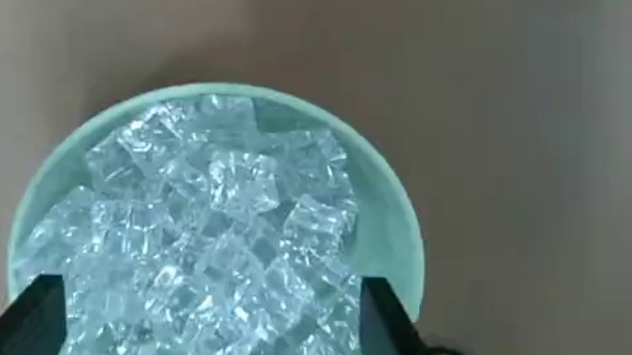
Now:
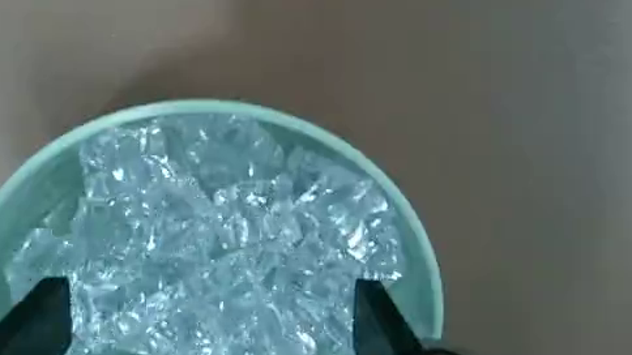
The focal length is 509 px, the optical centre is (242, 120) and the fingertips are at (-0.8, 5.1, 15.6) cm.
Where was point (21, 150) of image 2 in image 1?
[58, 133]
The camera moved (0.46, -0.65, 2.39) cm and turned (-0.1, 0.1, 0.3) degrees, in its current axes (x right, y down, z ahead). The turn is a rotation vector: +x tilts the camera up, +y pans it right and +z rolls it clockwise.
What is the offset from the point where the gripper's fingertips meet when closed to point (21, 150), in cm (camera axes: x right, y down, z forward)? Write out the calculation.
In image 1: (58, 133)
Lens distortion: small
With the camera's turn undone = (58, 133) rotated by (0.1, -0.1, -0.3) degrees = (57, 133)
Parallax in x = 57 − 21 = 36 px
Pixels from centre = 57 − 242 = -185 px
Depth = (focal length × move right − pixels from centre × move ahead) / parallax = (509 × 0.46 − (-185) × 2.39) / 36 = (234.14 − (-442.15)) / 36 = 676.29 / 36 = 18.8 cm
Right of the camera = (x − centre x) × depth / focal length = (21 − 242) × 18.8 / 509 = -8.2 cm
Down from the camera = (y − centre y) × depth / focal length = (150 − 120) × 18.8 / 509 = 1.1 cm
From the fingertips = (right, down, depth) − fingertips = (-8.2, 1.1, 18.8) − (-0.8, 5.1, 15.6) = (-7.4, -4.0, 3.2) cm
Between the fingers? no
